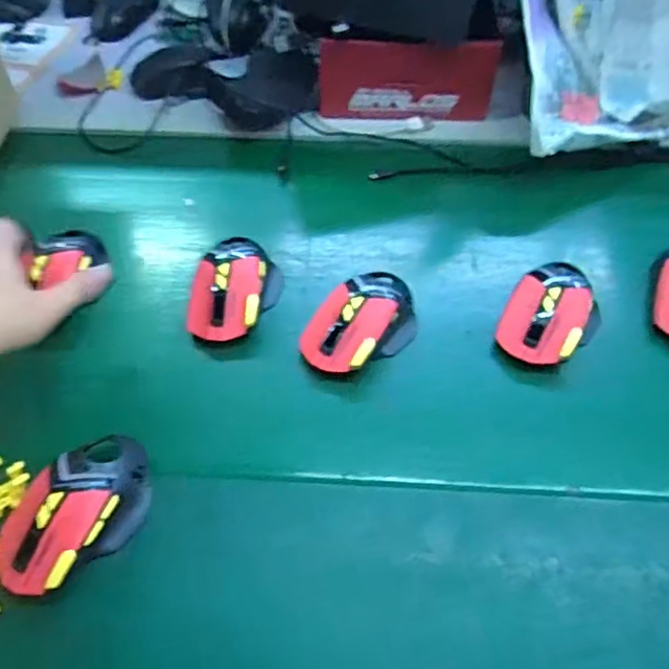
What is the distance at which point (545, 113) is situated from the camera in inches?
22.44

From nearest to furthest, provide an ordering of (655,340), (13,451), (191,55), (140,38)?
(13,451), (655,340), (191,55), (140,38)

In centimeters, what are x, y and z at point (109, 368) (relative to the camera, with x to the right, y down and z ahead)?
(-18.7, 2.9, 48.8)

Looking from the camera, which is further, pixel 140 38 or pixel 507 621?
pixel 140 38

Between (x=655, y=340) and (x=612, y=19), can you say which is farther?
(x=612, y=19)

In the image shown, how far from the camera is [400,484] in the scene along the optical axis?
1.448 ft

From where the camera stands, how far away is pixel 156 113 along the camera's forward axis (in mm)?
676

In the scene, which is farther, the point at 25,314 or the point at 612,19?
the point at 612,19

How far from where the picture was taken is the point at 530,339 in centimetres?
48.9

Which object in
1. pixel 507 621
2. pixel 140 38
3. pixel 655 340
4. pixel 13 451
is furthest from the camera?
pixel 140 38

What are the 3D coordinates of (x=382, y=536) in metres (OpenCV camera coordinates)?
(0.034, 0.144, 0.418)

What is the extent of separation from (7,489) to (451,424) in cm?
33.4

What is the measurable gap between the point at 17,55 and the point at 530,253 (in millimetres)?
670

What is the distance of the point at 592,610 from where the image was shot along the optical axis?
1.273 feet

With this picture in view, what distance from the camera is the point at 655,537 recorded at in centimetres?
40.3

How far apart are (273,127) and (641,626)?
564mm

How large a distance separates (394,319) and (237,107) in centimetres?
32.4

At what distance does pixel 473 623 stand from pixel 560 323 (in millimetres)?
241

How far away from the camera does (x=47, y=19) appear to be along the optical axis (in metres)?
0.79

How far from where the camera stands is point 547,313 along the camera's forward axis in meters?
0.49

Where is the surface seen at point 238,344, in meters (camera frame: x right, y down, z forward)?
(-0.082, 0.009, 0.509)

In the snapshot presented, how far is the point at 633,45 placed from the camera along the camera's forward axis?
28.05 inches

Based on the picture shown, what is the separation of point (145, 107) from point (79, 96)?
8.6 cm
